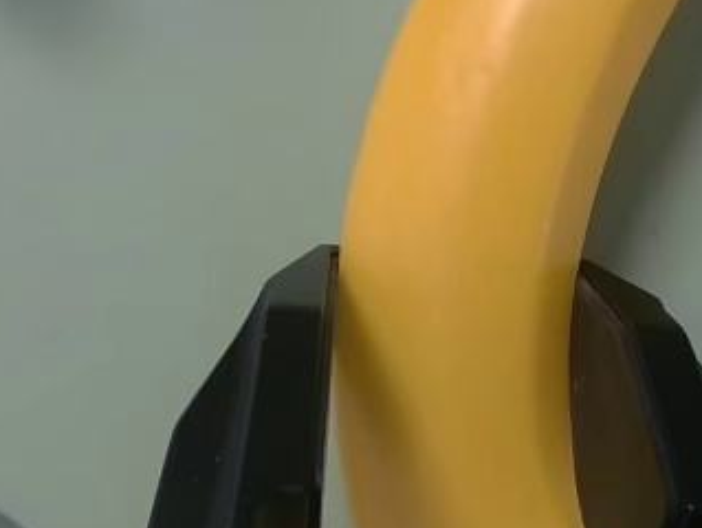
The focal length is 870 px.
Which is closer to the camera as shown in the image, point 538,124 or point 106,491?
point 538,124

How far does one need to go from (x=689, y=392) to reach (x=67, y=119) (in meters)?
0.134

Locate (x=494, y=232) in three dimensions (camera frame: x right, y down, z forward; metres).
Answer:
(0.019, -0.004, 0.116)

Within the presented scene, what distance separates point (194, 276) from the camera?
0.173 metres

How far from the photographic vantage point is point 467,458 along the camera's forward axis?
117 millimetres

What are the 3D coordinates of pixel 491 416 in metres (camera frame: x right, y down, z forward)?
(0.019, 0.020, 0.117)

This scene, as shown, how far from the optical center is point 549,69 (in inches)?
4.53

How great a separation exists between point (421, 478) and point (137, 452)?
76mm

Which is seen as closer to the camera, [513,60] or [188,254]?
[513,60]

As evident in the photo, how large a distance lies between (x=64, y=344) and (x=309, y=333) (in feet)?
0.305

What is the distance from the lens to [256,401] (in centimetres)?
9.2

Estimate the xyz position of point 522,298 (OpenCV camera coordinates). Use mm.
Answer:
(23, 5, 117)

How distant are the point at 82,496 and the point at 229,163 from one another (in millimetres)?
73

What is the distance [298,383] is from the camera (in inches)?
3.73

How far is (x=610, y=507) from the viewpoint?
4.06 inches

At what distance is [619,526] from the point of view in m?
0.099

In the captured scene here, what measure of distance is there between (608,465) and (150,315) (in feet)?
0.329

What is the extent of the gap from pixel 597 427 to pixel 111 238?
0.350ft

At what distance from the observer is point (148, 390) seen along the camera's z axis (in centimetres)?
17.5

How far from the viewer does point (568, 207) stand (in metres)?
0.120
